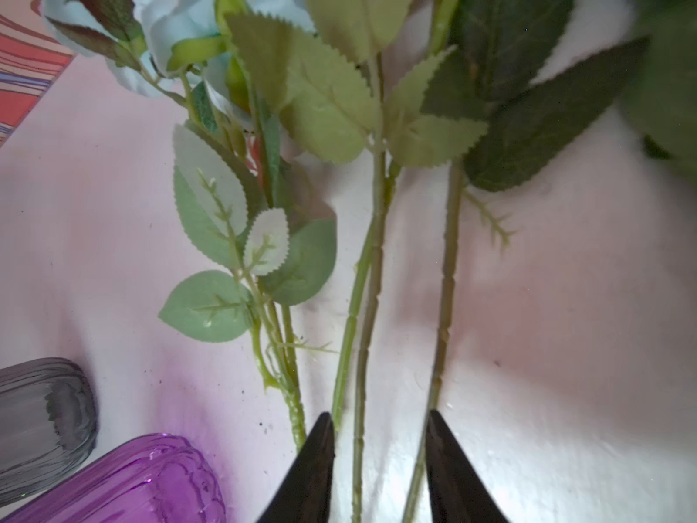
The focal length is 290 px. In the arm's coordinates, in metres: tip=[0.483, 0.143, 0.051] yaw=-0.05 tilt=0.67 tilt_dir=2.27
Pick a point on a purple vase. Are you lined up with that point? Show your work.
Purple vase: at (151, 482)
Spot straight below the gripper: (409, 387)
Offset right in the picture ≈ -0.146 m
Offset up in the picture ≈ -0.066 m
Picture right, in the arm's axes = (cos(yaw), sin(yaw)) = (cos(-0.05), sin(-0.05)) = (0.999, -0.050)
Picture up, in the arm's axes = (-sin(yaw), cos(yaw)) = (0.050, 0.999)
Move = offset right · picture right + offset up · picture up = -0.146 · (0.999, -0.050) + (-0.066) · (0.050, 0.999) = (-0.149, -0.059) m
Goal = tip + move = (0.483, 0.143) + (-0.149, -0.059) = (0.334, 0.084) m
Distance to move = √((-0.149)² + (-0.059)²) = 0.160 m
Lined up (within 0.02 m)? 0.160 ≥ 0.02, so no
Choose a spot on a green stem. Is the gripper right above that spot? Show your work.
Green stem: at (456, 175)
Spot straight below the gripper: (409, 387)
Offset right in the picture ≈ 0.021 m
Offset up in the picture ≈ 0.081 m
Picture right, in the arm's axes = (cos(yaw), sin(yaw)) = (cos(-0.05), sin(-0.05)) = (0.999, -0.050)
Picture up, in the arm's axes = (-sin(yaw), cos(yaw)) = (0.050, 0.999)
Move = offset right · picture right + offset up · picture up = 0.021 · (0.999, -0.050) + 0.081 · (0.050, 0.999) = (0.025, 0.080) m
Goal = tip + move = (0.483, 0.143) + (0.025, 0.080) = (0.508, 0.223) m
Distance to move = √(0.025² + 0.080²) = 0.084 m
Lined up (within 0.02 m)? 0.084 ≥ 0.02, so no
